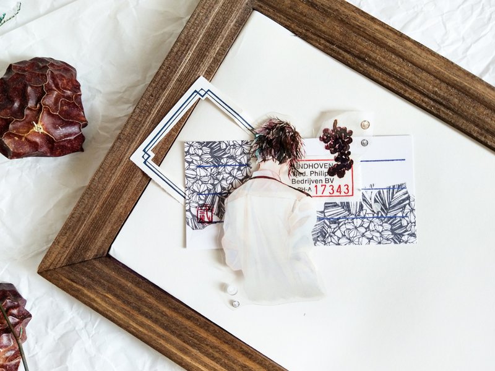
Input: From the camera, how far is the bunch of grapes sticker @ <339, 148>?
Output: roughly 26.1 cm
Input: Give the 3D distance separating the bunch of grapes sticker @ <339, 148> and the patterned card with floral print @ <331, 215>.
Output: roughly 2.7 cm
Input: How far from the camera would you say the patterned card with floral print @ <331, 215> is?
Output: roughly 26.3 cm
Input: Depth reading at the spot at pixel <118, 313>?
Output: roughly 26.6 cm
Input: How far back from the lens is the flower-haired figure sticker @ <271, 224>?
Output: roughly 25.9 cm
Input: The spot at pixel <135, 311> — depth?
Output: roughly 26.6 cm
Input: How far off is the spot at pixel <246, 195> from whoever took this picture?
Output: roughly 25.9 cm
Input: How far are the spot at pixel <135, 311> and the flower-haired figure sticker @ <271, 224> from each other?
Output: roughly 6.5 cm
